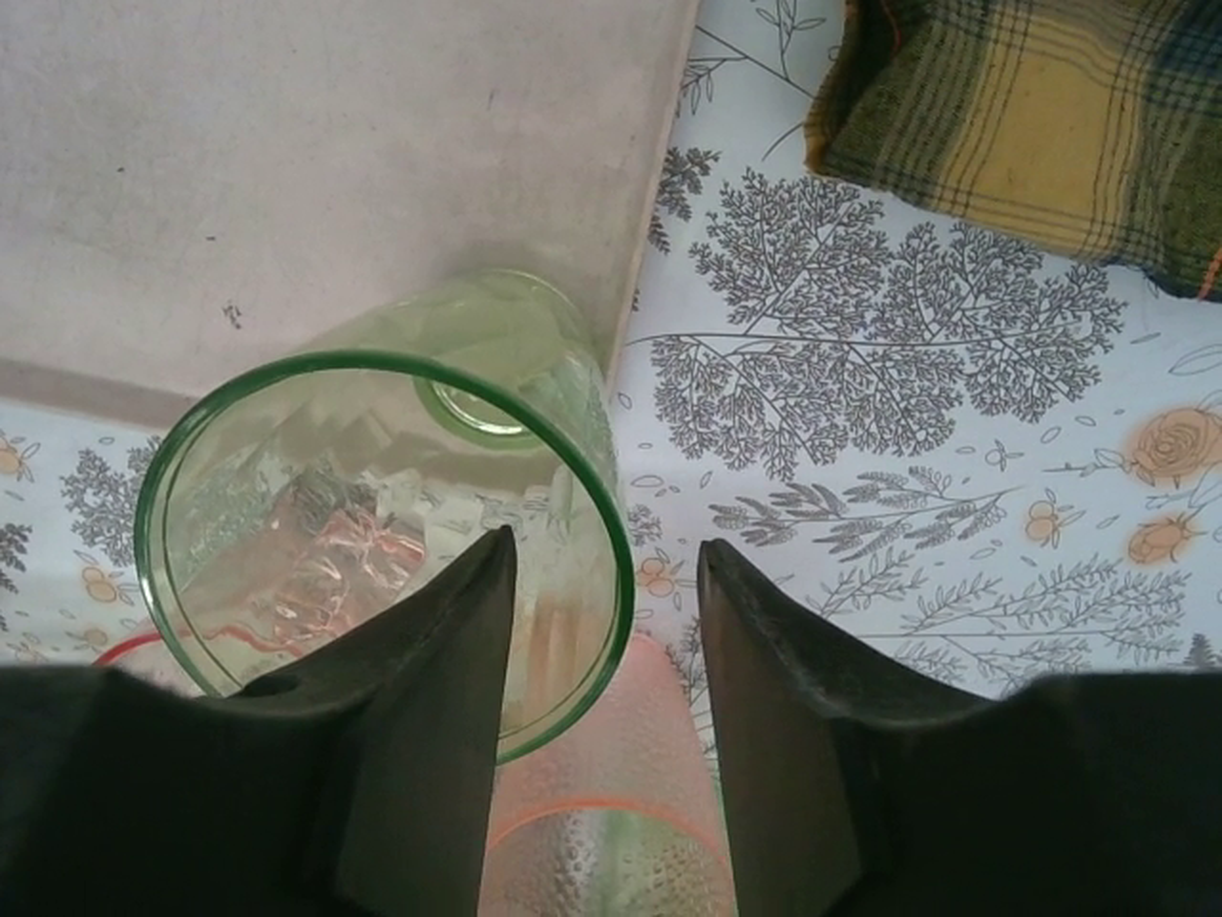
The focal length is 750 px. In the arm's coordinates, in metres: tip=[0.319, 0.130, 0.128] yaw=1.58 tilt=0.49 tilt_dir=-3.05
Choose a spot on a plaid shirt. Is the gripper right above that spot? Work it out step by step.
Plaid shirt: at (1051, 123)
Going straight down, the gripper lands at: (606, 551)
Gap right in the picture ≈ 0.112 m
Gap up in the picture ≈ 0.083 m
Picture right, in the arm's axes = (cos(yaw), sin(yaw)) = (cos(1.58), sin(1.58)) = (-0.009, 1.000)
Picture up, in the arm's axes = (-sin(yaw), cos(yaw)) = (-1.000, -0.009)
Move = gap right × picture right + gap up × picture up = 0.112 × (-0.009, 1.000) + 0.083 × (-1.000, -0.009) = (-0.084, 0.111) m
New position = tip + move = (0.319, 0.130) + (-0.084, 0.111) = (0.235, 0.241) m
Length of the move = √((-0.084)² + 0.111²) = 0.139 m
Lined up (within 0.02 m)? 0.139 ≥ 0.02, so no
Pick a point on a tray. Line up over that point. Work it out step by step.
Tray: at (235, 176)
Going straight down, the gripper lands at: (606, 551)
Gap right in the picture ≈ -0.121 m
Gap up in the picture ≈ 0.068 m
Picture right, in the arm's axes = (cos(yaw), sin(yaw)) = (cos(1.58), sin(1.58)) = (-0.009, 1.000)
Picture up, in the arm's axes = (-sin(yaw), cos(yaw)) = (-1.000, -0.009)
Move = gap right × picture right + gap up × picture up = -0.121 × (-0.009, 1.000) + 0.068 × (-1.000, -0.009) = (-0.067, -0.122) m
New position = tip + move = (0.319, 0.130) + (-0.067, -0.122) = (0.252, 0.008) m
Length of the move = √((-0.067)² + (-0.122)²) = 0.139 m
Lined up before the move (within 0.02 m)? 0.139 ≥ 0.02, so no
